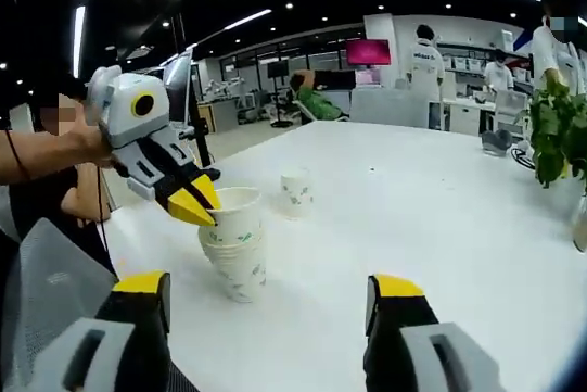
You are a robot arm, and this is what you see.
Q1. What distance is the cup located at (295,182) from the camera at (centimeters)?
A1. 40.4 centimeters

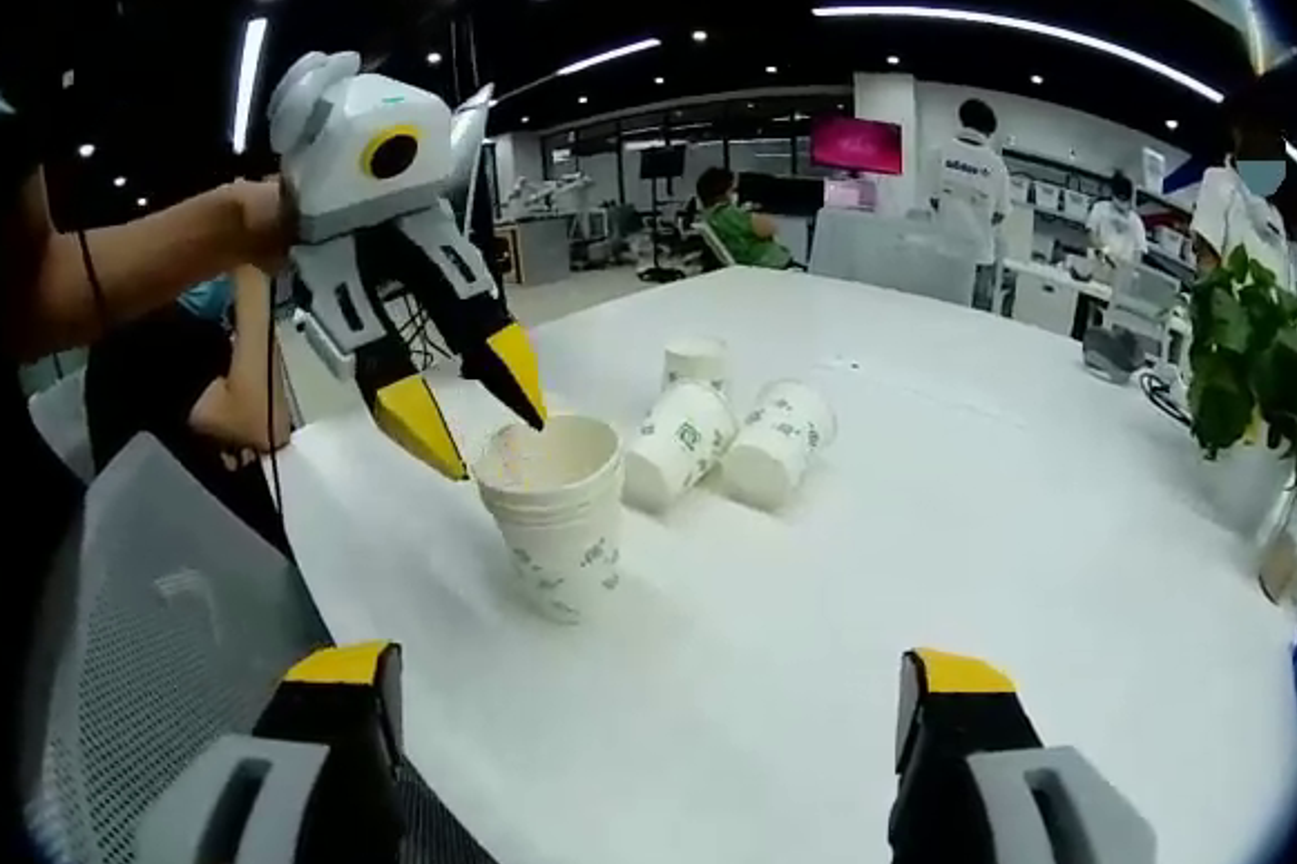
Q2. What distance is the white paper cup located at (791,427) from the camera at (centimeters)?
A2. 32.3 centimeters

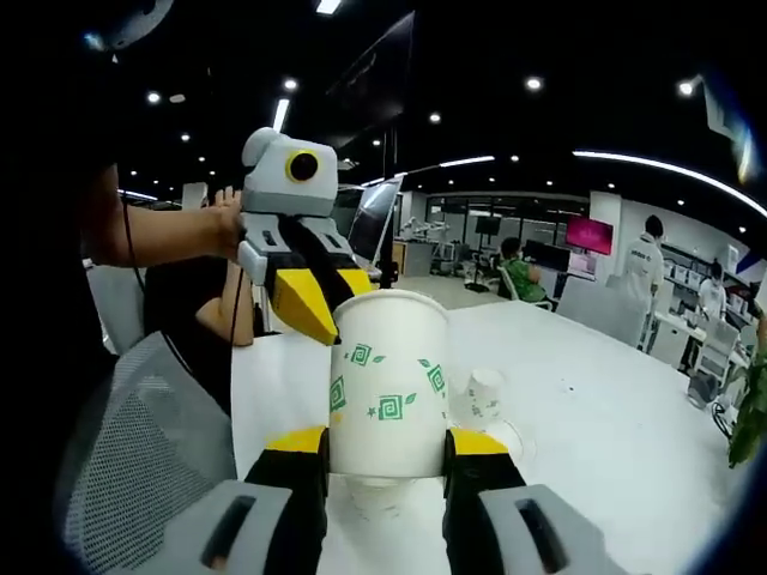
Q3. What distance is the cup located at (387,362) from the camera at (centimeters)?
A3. 10.3 centimeters

